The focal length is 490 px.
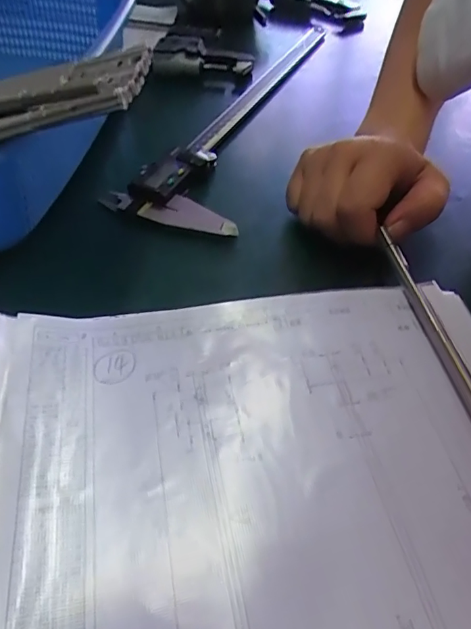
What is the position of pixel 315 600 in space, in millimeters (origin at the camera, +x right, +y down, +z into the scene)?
(26, 93, 160)

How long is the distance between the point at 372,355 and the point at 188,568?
0.120m

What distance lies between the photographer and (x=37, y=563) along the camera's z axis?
158 millimetres

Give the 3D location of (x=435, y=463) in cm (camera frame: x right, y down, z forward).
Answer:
(7.8, 5.8, 19.3)

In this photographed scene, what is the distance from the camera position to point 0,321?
0.210 m

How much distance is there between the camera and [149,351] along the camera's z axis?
221 mm

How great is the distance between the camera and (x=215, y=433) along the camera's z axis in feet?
0.650

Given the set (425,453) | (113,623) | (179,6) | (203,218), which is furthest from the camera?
(179,6)

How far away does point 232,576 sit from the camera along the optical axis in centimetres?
16.3

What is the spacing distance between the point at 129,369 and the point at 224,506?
0.072m

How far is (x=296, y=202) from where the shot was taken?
0.314m

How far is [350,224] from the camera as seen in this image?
27.6 cm

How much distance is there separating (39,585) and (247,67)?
0.456m

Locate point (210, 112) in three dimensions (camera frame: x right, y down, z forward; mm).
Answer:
(-23, -186, 454)

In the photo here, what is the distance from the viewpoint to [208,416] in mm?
203

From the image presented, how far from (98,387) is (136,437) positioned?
2.9 cm

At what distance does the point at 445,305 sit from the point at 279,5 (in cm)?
51.4

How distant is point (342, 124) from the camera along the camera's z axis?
66.1cm

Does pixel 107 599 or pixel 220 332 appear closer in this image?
pixel 107 599

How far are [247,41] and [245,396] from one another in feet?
1.772

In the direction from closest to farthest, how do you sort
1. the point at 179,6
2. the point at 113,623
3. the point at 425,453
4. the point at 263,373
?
the point at 113,623, the point at 425,453, the point at 263,373, the point at 179,6

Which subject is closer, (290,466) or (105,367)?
(290,466)
